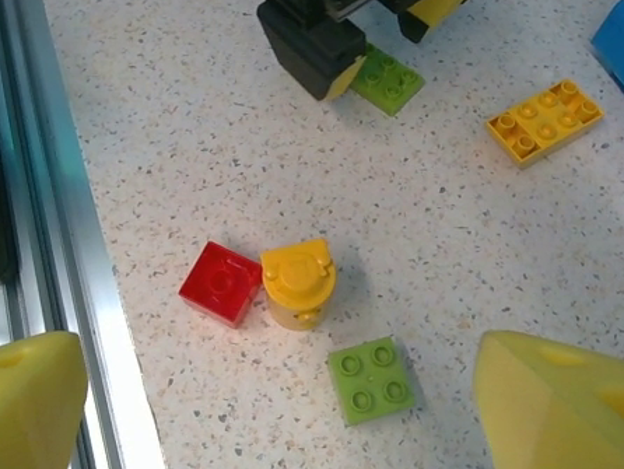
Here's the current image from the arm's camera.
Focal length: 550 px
<question>Would the green brick at pixel 370,377 be too wide to fit between fingers spread 1 centimetre apart?
1: No
2: Yes</question>
<answer>2</answer>
<question>Is the yellow brick at pixel 530,129 too wide to fit in the gripper, which opens to 2 centimetres?
1: Yes
2: No</question>
<answer>1</answer>
<question>The yellow brick at pixel 530,129 stays where it is. Does the green brick at pixel 370,377 need to move up or down in the image to get there?
1: down
2: up</question>
<answer>2</answer>
<question>To reach the yellow brick at pixel 530,129, which way would the green brick at pixel 370,377 need to slide across the image, right or left?
1: left
2: right</question>
<answer>2</answer>
<question>Could you work out how the green brick at pixel 370,377 must move to reach the yellow cylinder at pixel 298,272, in terms of the camera's left/right, up/down and forward/back?
1: left: 3.3 centimetres, up: 4.9 centimetres and back: 0.2 centimetres
2: right: 3.3 centimetres, up: 4.9 centimetres and back: 0.2 centimetres
3: left: 3.3 centimetres, down: 4.9 centimetres and back: 0.2 centimetres
4: right: 3.3 centimetres, down: 4.9 centimetres and back: 0.2 centimetres</question>
<answer>1</answer>
